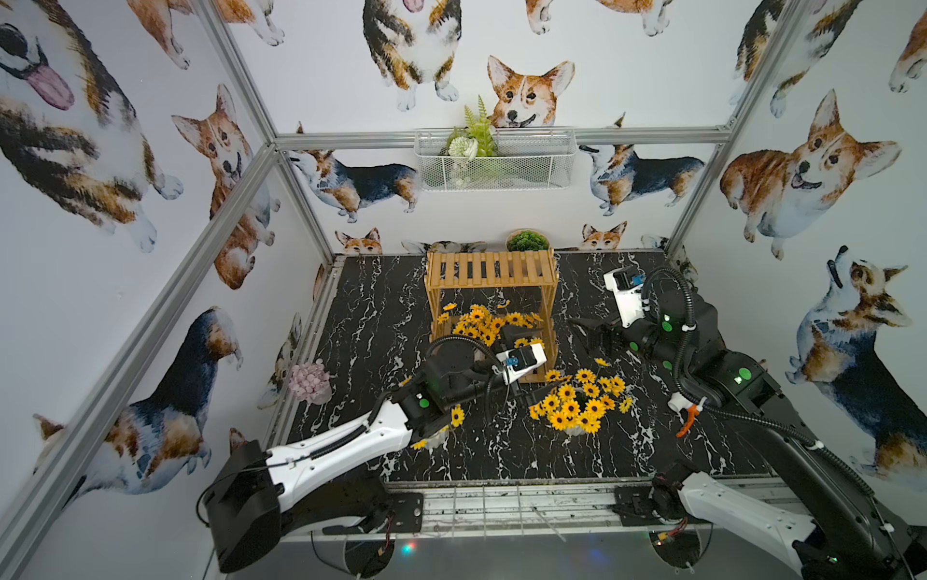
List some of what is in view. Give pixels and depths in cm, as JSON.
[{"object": "pink pot green plant", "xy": [522, 239], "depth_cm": 111.2}, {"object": "green fern white flower", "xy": [472, 141], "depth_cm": 82.8}]
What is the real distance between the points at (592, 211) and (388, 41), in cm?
72.3
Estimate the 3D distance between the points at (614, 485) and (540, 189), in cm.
71.6
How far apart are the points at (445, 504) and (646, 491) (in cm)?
43.0
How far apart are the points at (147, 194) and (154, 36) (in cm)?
27.8
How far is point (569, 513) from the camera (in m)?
0.76
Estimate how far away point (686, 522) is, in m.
0.73
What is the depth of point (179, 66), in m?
0.67
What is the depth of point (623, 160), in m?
1.03
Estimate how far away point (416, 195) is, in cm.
110.3
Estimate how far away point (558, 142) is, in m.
0.94
